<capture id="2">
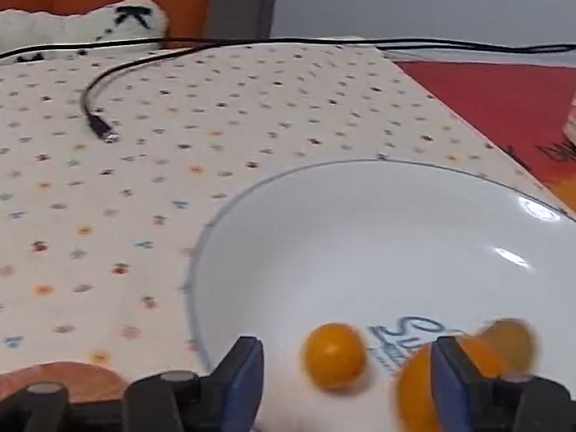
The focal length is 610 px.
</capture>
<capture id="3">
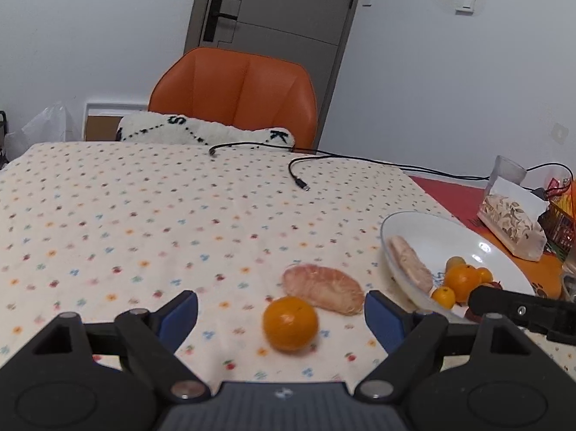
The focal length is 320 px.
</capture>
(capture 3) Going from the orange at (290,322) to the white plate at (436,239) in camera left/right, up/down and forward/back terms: 0.190 meters to the right, 0.041 meters up and 0.174 meters forward.
